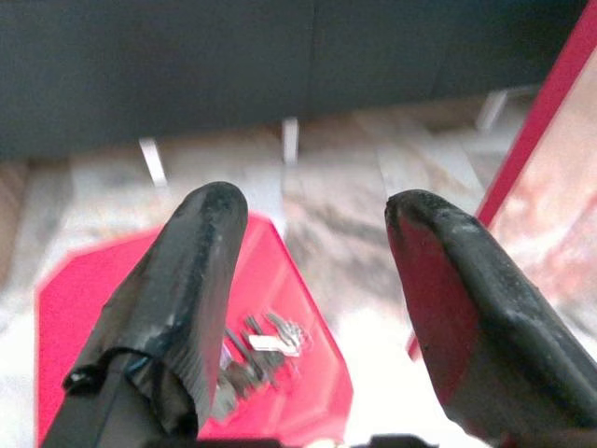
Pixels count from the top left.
the surface at (327, 190) camera range (cm)	113.7
further back: the surface at (199, 201) or the surface at (460, 191)	surface at (460, 191)
point-to-point distance the surface at (57, 245)–the surface at (199, 201) (cm)	106.5
depth reading for the surface at (42, 211) (cm)	103.0
